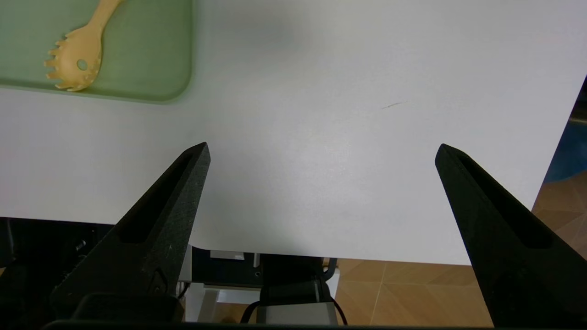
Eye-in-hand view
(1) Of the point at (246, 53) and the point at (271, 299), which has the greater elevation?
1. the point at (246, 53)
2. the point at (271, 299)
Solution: 2. the point at (271, 299)
